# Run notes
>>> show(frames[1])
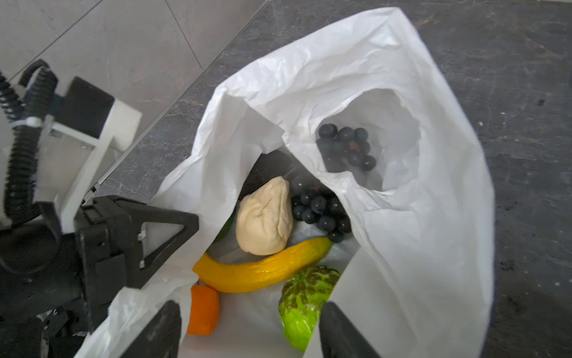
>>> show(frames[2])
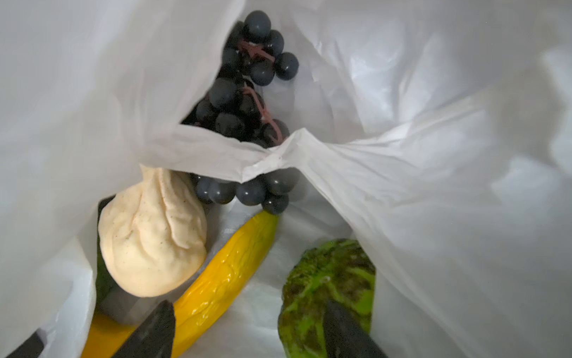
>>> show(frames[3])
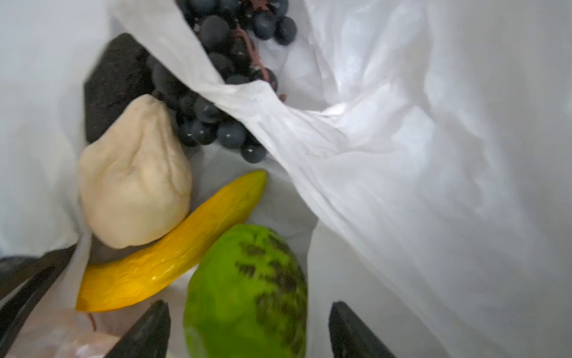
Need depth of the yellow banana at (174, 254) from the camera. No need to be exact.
roughly 145 mm
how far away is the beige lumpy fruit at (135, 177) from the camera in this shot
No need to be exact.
roughly 131 mm
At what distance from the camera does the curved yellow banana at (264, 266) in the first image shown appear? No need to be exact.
roughly 270 mm
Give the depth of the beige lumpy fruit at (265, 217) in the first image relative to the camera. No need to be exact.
roughly 260 mm
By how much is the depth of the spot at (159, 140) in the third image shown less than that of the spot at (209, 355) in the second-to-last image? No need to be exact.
22 mm
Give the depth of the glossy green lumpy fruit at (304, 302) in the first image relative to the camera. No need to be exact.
roughly 219 mm
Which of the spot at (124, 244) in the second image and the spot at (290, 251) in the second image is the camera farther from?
the spot at (290, 251) in the second image
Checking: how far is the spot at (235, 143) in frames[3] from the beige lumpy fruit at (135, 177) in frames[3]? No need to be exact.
roughly 63 mm
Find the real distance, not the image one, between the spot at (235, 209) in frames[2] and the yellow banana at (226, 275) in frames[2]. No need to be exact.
roughly 49 mm
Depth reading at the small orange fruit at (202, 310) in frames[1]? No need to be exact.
roughly 252 mm
